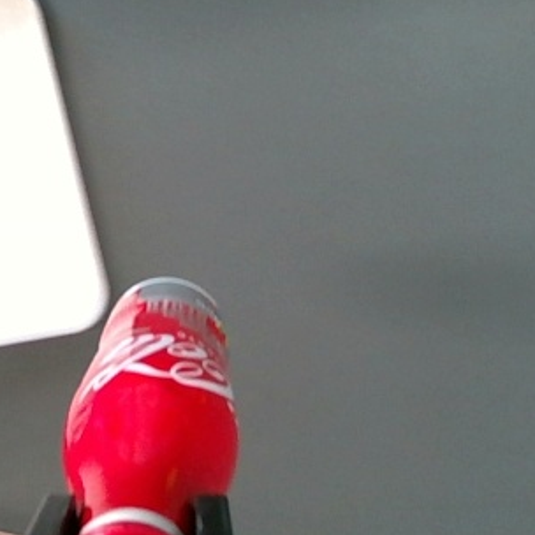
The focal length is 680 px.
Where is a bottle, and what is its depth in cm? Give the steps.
Location: (150, 444)
Opposite edges: (70, 483), (226, 487)
Span in the image = sqrt((226 - 70)**2 + (487 - 483)**2) = 156 px
True span ~ 3.8 cm
Distance = focal length * true span / span in the image = 680 * 3.8 / 156 = 16.6 cm
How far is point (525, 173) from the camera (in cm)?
47.8
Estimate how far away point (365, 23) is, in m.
0.46
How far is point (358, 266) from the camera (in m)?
0.50
